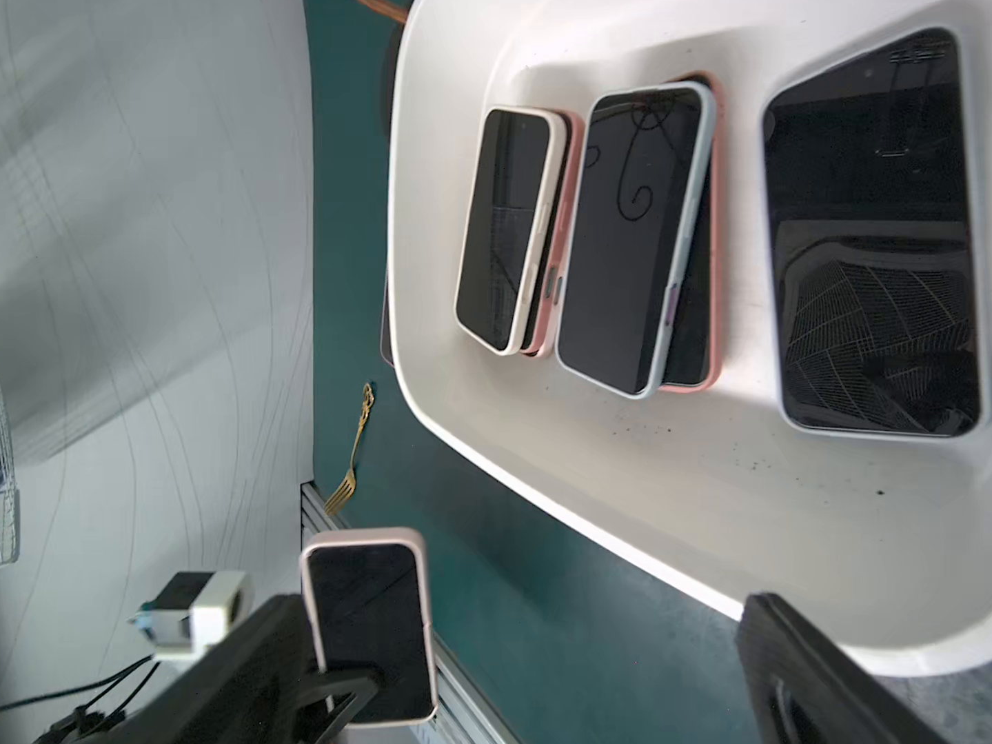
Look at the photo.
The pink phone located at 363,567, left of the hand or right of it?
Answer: left
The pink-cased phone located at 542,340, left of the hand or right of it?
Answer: right
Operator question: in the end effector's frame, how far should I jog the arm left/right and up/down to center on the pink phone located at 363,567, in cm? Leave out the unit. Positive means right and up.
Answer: (-9.5, -15.2)
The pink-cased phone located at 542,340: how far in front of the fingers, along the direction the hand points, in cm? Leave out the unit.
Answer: 23.2
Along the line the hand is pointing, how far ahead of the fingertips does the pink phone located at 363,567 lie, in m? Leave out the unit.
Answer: 0.146
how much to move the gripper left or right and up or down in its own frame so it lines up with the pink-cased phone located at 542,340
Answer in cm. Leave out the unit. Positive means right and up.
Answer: (2.0, -4.2)
